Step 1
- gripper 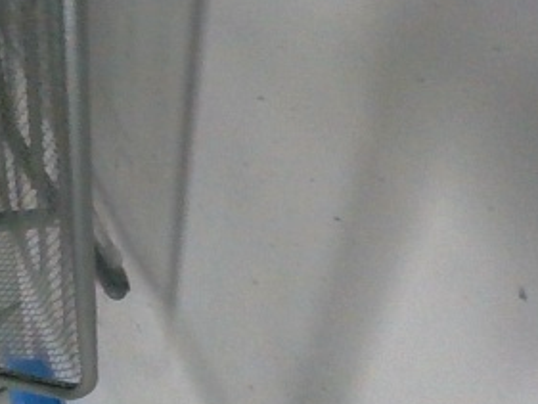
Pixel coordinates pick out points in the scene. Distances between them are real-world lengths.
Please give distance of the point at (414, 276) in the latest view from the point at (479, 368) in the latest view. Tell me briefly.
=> roughly 0.022 m
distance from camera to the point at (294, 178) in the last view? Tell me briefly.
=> The depth is 0.187 m.
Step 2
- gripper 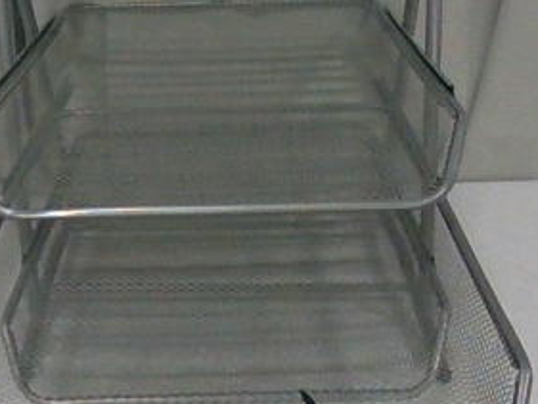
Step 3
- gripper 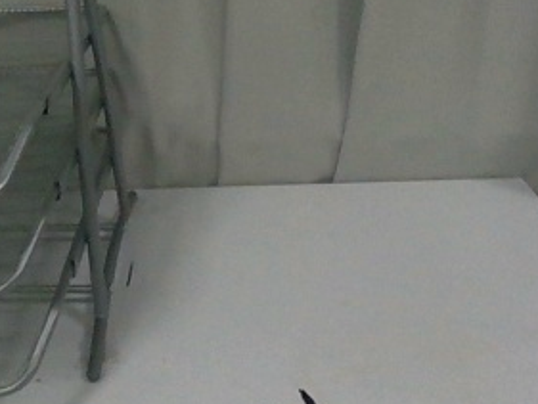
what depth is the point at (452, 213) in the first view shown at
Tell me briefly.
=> It's roughly 0.140 m from the lens.
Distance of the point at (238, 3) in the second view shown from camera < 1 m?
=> Yes.
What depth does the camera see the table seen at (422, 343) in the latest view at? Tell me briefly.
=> 0.559 m or so.
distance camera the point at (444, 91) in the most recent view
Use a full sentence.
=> The point at (444, 91) in the most recent view sits about 0.738 m away.
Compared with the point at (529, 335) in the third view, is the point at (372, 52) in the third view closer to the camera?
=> No.
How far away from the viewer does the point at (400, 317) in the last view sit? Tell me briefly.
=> Around 0.587 m.
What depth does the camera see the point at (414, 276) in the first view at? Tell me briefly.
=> Roughly 0.154 m.
